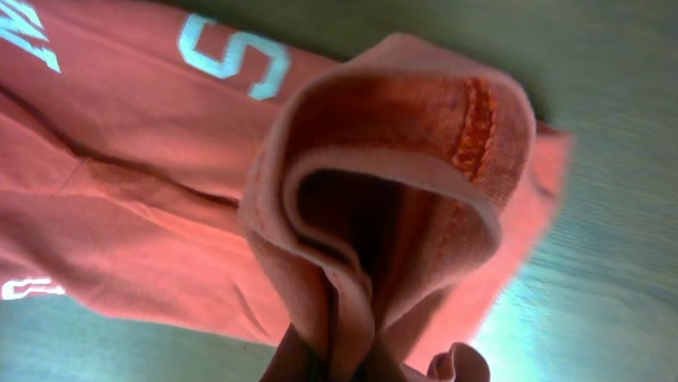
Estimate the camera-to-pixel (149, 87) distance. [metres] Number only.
0.186

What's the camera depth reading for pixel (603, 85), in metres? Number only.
0.183

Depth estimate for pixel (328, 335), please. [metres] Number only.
0.074

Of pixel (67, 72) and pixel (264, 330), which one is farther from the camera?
pixel (264, 330)

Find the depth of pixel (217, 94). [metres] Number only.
0.186

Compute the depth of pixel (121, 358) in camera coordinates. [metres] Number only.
0.257

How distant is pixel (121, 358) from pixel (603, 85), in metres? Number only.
0.348

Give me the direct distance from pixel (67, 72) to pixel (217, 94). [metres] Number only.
0.079

